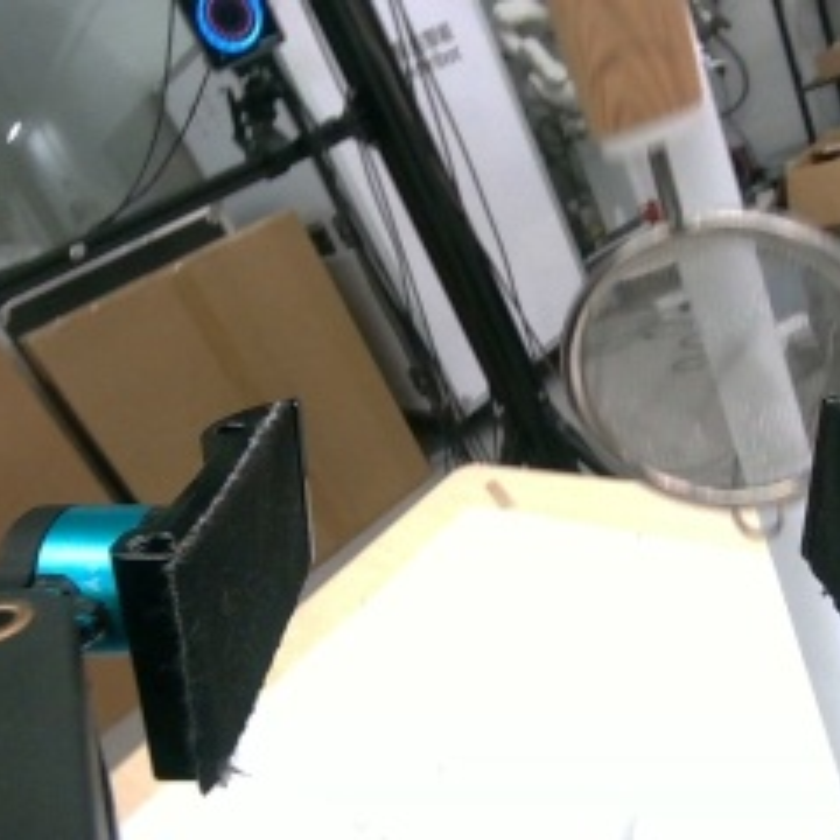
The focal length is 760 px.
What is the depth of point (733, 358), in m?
0.169
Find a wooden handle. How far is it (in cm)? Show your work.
Pixel: (624, 40)
Opposite edges: (571, 71), (694, 44)
Apparent size = √((694 - 571)² + (71 - 44)²) = 126 px
Real size ≈ 2.1 cm
Depth = focal length × real size / apparent size = 760 × 2.1 / 126 = 12.7 cm
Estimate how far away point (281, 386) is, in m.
1.994
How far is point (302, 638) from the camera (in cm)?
62.8
